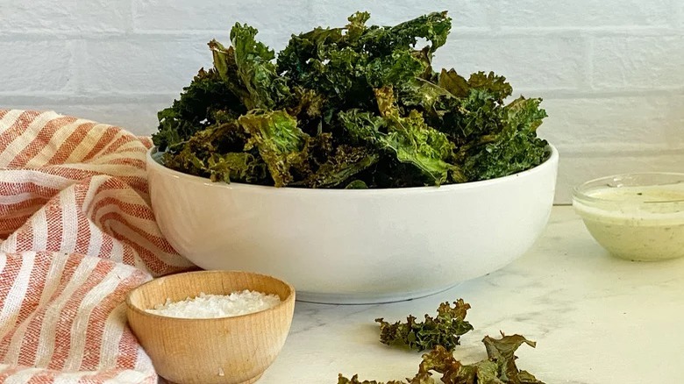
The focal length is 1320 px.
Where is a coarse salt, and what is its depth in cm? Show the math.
Position in the image: (217, 305)
Opposite edges: (147, 310), (279, 300)
Apparent size = √((279 - 147)² + (310 - 300)²) = 132 px
Physical size ≈ 6.5 cm
Distance from the camera = focal length · physical size / apparent size = 1320 · 6.5 / 132 = 65.0 cm
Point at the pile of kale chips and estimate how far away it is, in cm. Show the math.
Position in the image: (349, 114)
Opposite edges: (163, 110), (545, 114)
Apparent size = √((545 - 163)² + (114 - 110)²) = 382 px
Physical size ≈ 20.6 cm
Distance from the camera = focal length · physical size / apparent size = 1320 · 20.6 / 382 = 71.2 cm
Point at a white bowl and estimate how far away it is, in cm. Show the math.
Position in the image: (354, 231)
Opposite edges: (161, 227), (540, 231)
Apparent size = √((540 - 161)² + (231 - 227)²) = 379 px
Physical size ≈ 20.1 cm
Distance from the camera = focal length · physical size / apparent size = 1320 · 20.1 / 379 = 70.0 cm
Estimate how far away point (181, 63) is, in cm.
95.2
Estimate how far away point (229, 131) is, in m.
0.715
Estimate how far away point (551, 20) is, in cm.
94.9
